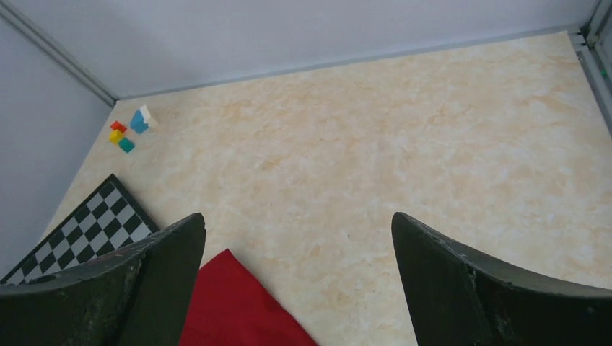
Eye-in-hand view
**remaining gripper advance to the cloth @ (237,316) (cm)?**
6.1 centimetres

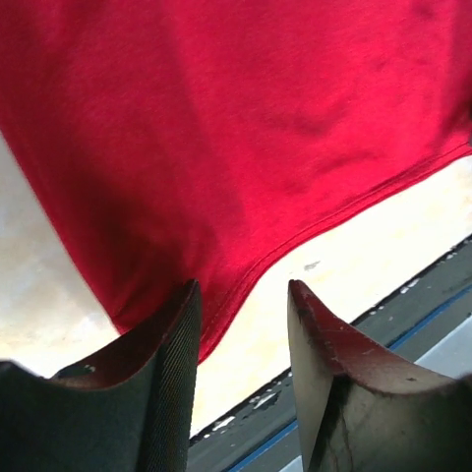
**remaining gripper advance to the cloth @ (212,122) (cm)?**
3.9 centimetres

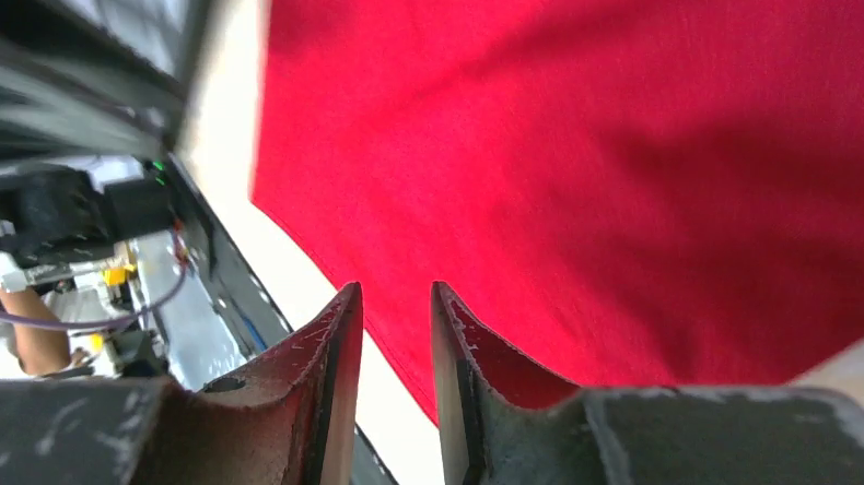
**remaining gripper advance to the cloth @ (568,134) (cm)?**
2.4 centimetres

